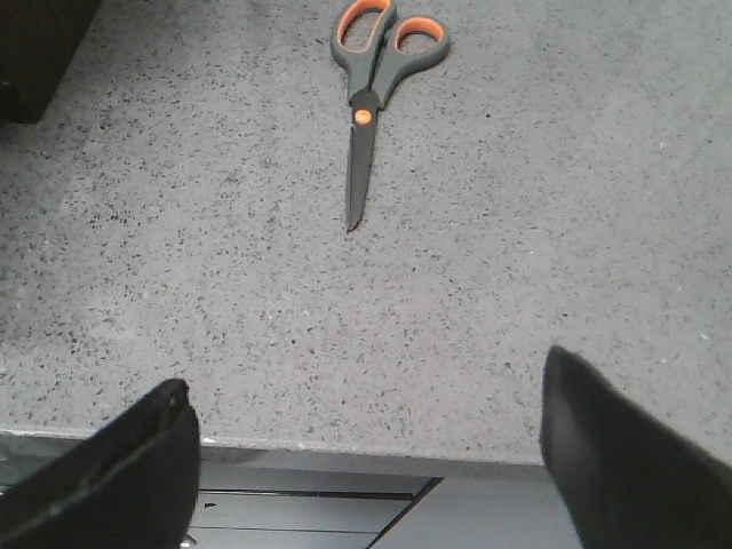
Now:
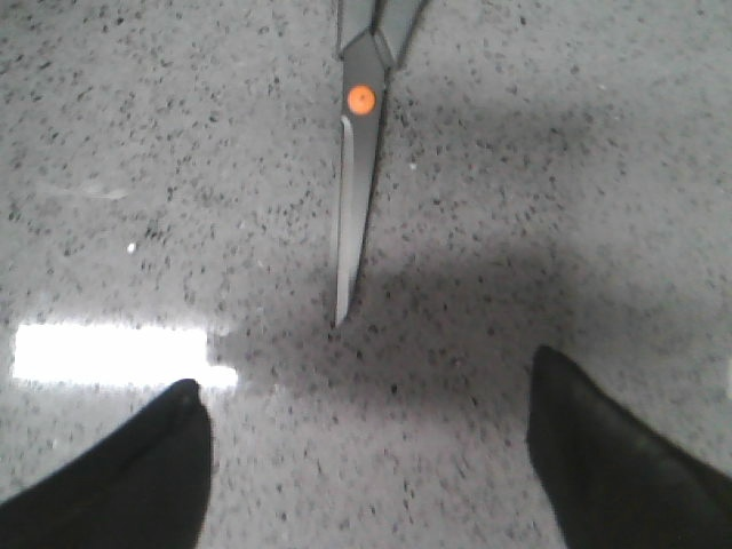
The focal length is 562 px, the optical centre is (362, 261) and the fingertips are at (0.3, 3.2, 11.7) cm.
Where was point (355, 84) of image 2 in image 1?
[359, 108]
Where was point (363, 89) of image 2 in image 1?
[364, 110]
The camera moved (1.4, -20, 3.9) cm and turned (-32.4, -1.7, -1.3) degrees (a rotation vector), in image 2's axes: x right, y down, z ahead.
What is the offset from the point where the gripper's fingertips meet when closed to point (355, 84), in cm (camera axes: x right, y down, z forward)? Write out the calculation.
Same point in image 1: (359, 108)
Lens distortion: small
Without the rotation = (359, 108) rotated by (32.4, 1.7, 1.3) degrees = (388, -355)
Disparity in y = -355 - 84 = -439 px
Pixels from centre = -355 - 261 = -616 px
Depth = (focal length * move down - pixels from centre * move ahead) / disparity = (562 * (-20) - (-616) * 3.9) / (-439) = (-11240 - (-2402.4)) / (-439) = -8837.6 / (-439) = 20.1 cm
Right of the camera = (x - centre x) * depth / focal length = (355 - 362) * 20.1 / 562 = -0.3 cm
Down from the camera = (y - centre y) * depth / focal length = (84 - 261) * 20.1 / 562 = -6.3 cm
Offset = (right, down, depth) - fingertips = (-0.3, -6.3, 20.1) - (0.3, 3.2, 11.7) = (-0.6, -9.5, 8.4) cm
Between the fingers? no
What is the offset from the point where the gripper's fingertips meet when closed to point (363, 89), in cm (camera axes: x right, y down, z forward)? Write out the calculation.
Same point in image 1: (364, 110)
Lens distortion: small
Without the rotation = (364, 110) rotated by (32.4, 1.7, 1.3) degrees = (395, -351)
Disparity in y = -351 - 89 = -440 px
Pixels from centre = -351 - 261 = -612 px
Depth = (focal length * move down - pixels from centre * move ahead) / disparity = (562 * (-20) - (-612) * 3.9) / (-440) = (-11240 - (-2386.8)) / (-440) = -8853.2 / (-440) = 20.1 cm
Right of the camera = (x - centre x) * depth / focal length = (363 - 362) * 20.1 / 562 = 0.0 cm
Down from the camera = (y - centre y) * depth / focal length = (89 - 261) * 20.1 / 562 = -6.2 cm
Offset = (right, down, depth) - fingertips = (0.0, -6.2, 20.1) - (0.3, 3.2, 11.7) = (-0.3, -9.4, 8.4) cm
Between the fingers? no
